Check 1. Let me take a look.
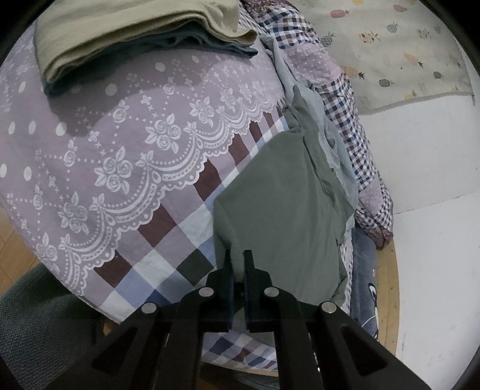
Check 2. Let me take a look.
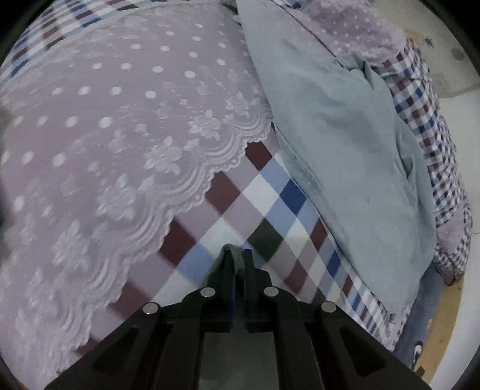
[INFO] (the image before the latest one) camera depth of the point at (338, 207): 51.1 cm
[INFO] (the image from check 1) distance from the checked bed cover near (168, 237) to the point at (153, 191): 3.4 cm
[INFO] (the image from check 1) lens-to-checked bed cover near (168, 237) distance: 12.3 cm
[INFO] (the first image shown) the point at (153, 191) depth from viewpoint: 11.1 cm
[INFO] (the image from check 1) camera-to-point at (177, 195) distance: 12.1 cm
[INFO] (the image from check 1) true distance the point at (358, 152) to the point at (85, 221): 109.2 cm
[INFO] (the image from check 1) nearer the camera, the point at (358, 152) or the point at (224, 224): the point at (224, 224)
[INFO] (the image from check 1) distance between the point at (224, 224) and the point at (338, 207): 49.3 cm
